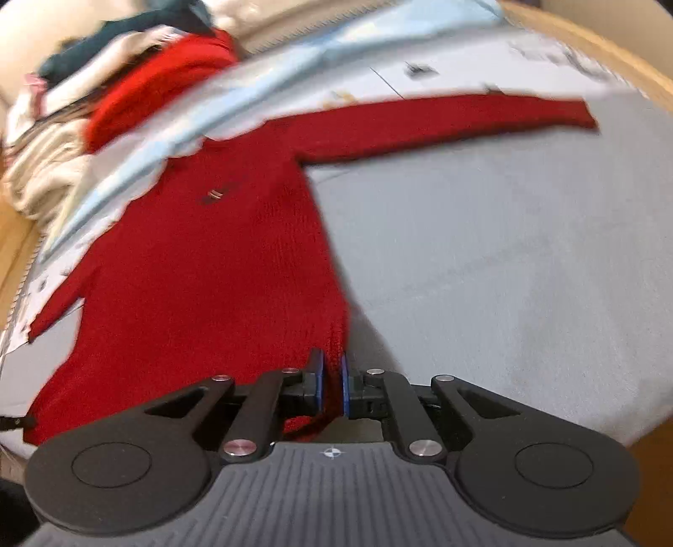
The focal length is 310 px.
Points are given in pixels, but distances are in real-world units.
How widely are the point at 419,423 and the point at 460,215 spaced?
0.258 metres

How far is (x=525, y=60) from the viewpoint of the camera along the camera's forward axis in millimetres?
406

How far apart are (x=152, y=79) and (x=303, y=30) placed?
720 mm

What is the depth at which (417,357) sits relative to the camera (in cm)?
22.8

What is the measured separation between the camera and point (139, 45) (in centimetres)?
68.9

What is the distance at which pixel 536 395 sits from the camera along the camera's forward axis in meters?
0.178

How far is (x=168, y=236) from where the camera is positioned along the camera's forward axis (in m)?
0.462

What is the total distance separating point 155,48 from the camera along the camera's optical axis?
2.315 feet

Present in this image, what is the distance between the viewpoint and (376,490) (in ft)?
0.151

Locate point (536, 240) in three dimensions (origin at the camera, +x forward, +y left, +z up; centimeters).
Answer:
(23.7, -18.0, 3.7)

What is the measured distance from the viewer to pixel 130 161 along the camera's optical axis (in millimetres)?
820

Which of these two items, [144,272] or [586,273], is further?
[144,272]

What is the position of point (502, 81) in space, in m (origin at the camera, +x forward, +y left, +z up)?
(0.391, -0.281, 0.332)

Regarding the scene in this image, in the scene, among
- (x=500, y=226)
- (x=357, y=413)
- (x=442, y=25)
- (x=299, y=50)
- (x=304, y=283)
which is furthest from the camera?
(x=299, y=50)

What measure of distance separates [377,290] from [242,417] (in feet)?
0.702

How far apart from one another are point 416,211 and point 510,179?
0.365 feet

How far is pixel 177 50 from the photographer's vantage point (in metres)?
0.716

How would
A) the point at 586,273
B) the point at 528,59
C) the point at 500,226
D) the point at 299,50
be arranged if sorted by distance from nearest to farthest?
the point at 586,273 < the point at 500,226 < the point at 528,59 < the point at 299,50

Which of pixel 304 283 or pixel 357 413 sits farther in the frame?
pixel 304 283

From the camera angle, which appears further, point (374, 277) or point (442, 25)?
point (442, 25)

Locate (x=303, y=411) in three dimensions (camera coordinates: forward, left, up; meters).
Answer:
(0.094, 0.009, -0.041)

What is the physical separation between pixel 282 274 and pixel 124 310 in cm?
28.5

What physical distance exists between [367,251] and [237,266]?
155mm
